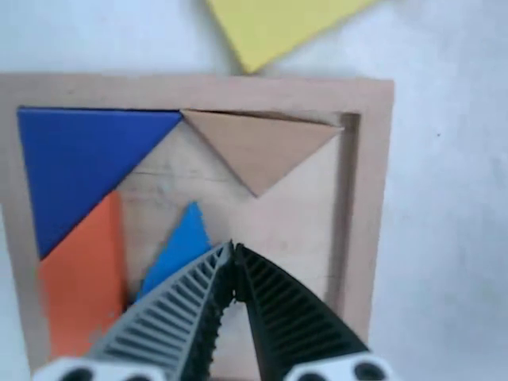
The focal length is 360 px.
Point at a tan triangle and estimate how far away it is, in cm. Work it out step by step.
Location: (258, 147)
Edge pixels: (254, 194), (261, 117)
Apparent size = √((261 − 254)² + (194 − 117)²) = 77 px
Actual size ≈ 2.3 cm
Depth = focal length × actual size ÷ apparent size = 360 × 2.3 ÷ 77 = 10.8 cm
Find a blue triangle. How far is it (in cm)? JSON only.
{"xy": [79, 159], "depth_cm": 10.7}
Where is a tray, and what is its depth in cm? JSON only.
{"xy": [373, 198], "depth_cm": 11.2}
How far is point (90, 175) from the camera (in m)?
0.108
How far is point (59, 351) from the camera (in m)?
0.124
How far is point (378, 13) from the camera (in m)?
0.104
